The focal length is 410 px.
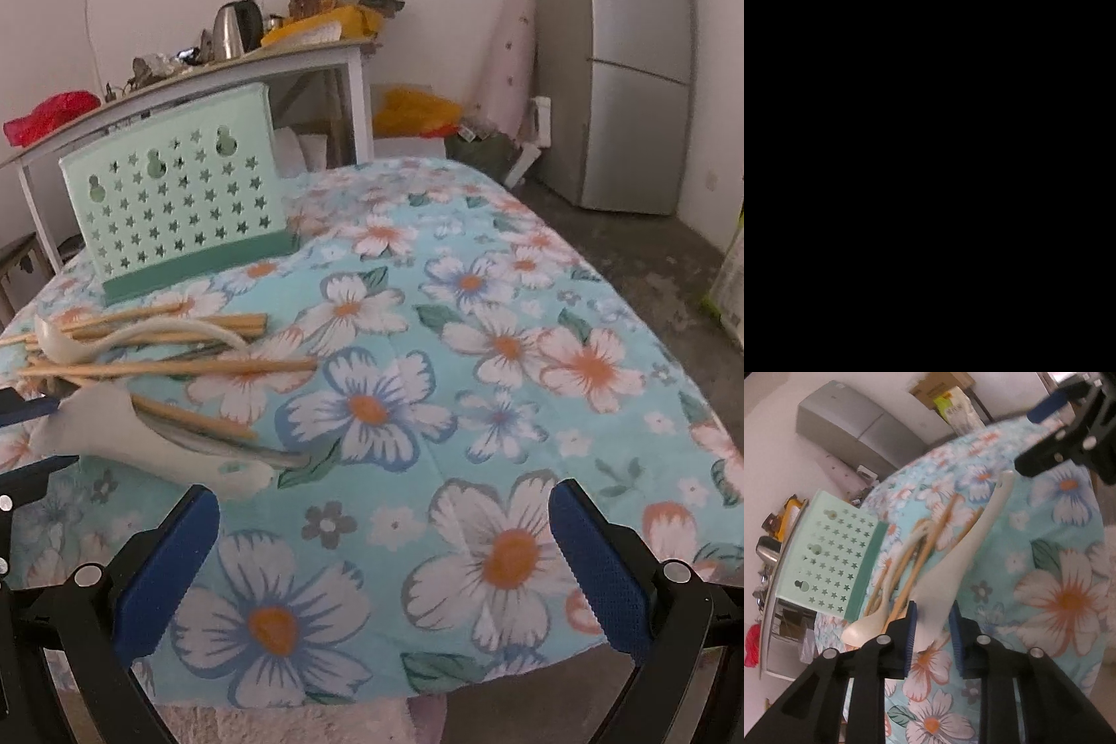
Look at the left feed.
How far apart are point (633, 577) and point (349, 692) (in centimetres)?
9.0

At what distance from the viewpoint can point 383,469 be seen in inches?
6.06

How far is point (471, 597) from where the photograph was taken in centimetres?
11.3

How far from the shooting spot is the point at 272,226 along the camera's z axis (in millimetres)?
288

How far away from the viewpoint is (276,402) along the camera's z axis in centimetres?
18.8

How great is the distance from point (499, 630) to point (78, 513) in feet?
0.590

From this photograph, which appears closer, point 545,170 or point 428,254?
point 428,254

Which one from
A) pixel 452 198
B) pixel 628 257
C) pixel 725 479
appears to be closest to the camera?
pixel 725 479

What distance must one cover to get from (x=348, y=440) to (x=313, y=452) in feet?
0.049

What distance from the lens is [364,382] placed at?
192 mm

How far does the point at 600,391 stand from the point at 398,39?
2198 mm

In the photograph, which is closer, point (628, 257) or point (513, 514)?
point (513, 514)

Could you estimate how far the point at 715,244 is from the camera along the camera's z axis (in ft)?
4.557

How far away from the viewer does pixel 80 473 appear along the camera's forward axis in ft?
0.528

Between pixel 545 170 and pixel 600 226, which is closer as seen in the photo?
pixel 600 226

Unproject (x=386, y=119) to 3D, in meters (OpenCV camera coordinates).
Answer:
(0.056, -1.209, 1.687)

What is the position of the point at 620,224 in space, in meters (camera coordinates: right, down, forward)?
(1.136, -0.687, 1.538)

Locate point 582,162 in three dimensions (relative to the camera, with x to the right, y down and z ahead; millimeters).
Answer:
(933, -944, 1476)

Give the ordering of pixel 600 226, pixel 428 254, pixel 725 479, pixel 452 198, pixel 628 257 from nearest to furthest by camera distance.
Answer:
1. pixel 725 479
2. pixel 428 254
3. pixel 452 198
4. pixel 628 257
5. pixel 600 226

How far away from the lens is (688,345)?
35.88 inches

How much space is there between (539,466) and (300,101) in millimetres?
1925

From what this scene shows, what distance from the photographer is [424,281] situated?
0.262 metres

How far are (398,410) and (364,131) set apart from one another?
0.908 metres
